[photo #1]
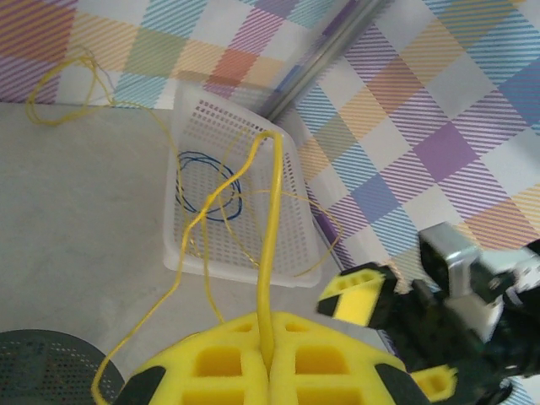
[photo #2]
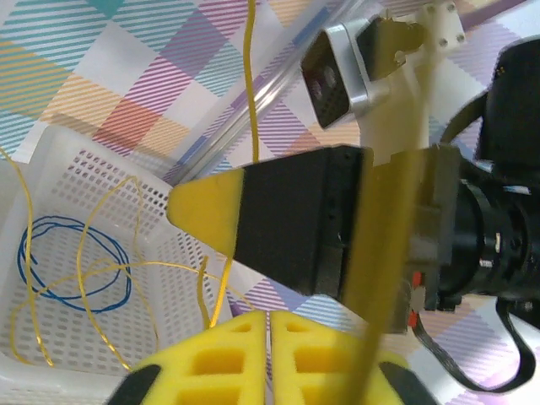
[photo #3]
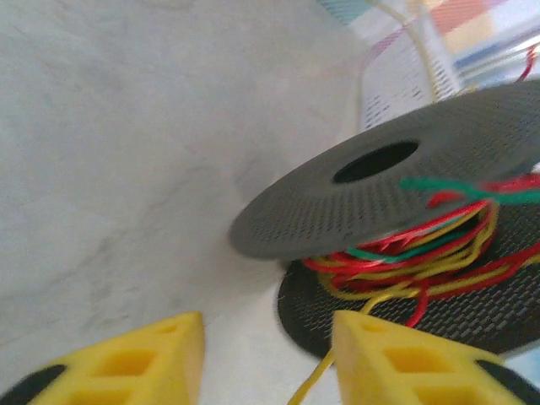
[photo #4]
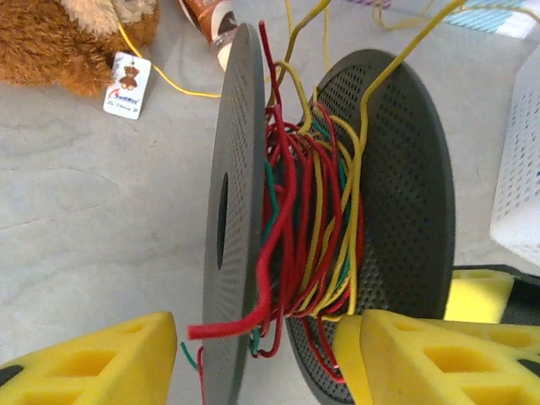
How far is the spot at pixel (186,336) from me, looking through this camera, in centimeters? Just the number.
25.2
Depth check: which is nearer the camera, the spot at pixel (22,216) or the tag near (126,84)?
spot at pixel (22,216)
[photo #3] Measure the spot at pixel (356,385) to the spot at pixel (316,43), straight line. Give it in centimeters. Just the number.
42.3
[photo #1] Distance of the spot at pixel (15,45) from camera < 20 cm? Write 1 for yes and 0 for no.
0
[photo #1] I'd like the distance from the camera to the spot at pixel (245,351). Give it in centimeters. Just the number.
6.9
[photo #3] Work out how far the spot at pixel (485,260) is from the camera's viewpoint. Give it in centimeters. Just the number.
15.8
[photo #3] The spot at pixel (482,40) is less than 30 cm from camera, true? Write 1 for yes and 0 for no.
0
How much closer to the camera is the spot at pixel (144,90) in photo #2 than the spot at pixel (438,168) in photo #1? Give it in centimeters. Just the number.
13.1
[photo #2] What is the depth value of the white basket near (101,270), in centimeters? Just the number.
45.2
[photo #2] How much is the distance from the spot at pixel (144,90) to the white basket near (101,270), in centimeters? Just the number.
28.6
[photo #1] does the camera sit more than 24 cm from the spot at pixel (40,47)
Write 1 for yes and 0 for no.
1
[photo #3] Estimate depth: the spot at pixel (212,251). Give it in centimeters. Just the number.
22.1
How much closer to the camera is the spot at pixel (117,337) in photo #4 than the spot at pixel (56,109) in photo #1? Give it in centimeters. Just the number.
44.4
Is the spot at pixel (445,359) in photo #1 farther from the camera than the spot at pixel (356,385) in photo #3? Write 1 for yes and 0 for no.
1
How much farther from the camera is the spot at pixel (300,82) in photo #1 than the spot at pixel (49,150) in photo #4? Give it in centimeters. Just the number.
53.1
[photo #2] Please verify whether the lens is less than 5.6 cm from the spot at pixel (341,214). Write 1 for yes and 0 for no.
0
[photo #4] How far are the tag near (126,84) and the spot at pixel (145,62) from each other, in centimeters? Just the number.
2.7
